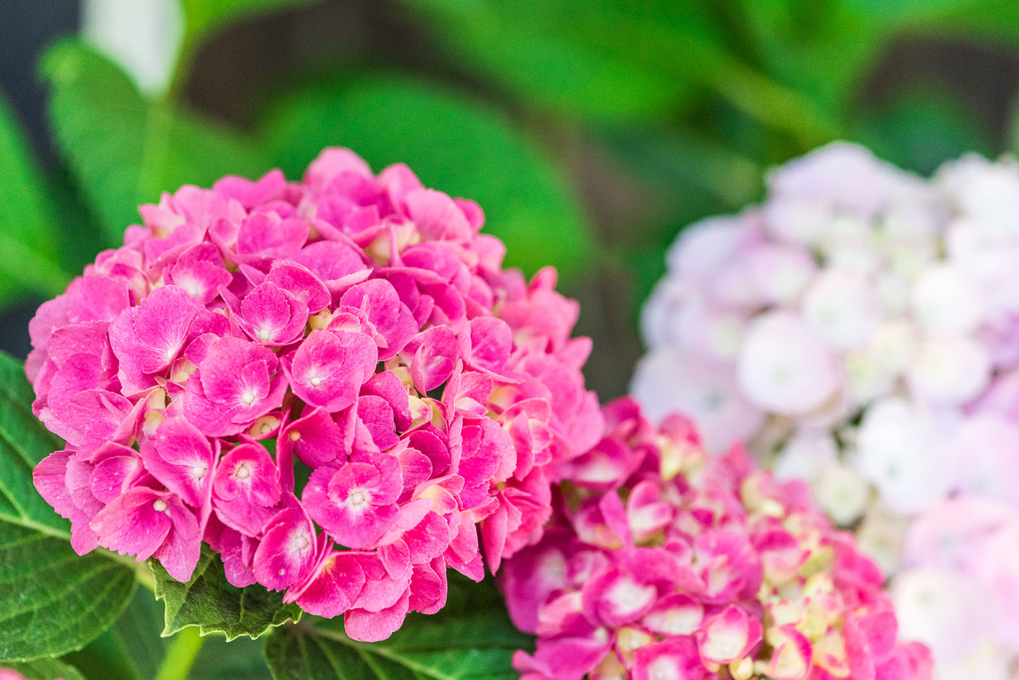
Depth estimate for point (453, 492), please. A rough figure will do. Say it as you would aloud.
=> Twenty-two centimetres
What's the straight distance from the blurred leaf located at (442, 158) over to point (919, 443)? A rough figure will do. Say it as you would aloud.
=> Seventeen centimetres
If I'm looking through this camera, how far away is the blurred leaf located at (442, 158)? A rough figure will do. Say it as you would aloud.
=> Forty-one centimetres
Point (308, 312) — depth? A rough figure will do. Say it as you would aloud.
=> Twenty-two centimetres
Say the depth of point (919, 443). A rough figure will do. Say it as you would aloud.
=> Thirty centimetres
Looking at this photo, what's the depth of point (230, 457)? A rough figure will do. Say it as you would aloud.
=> Twenty-two centimetres
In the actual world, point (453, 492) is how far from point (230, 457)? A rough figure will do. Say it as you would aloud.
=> Four centimetres
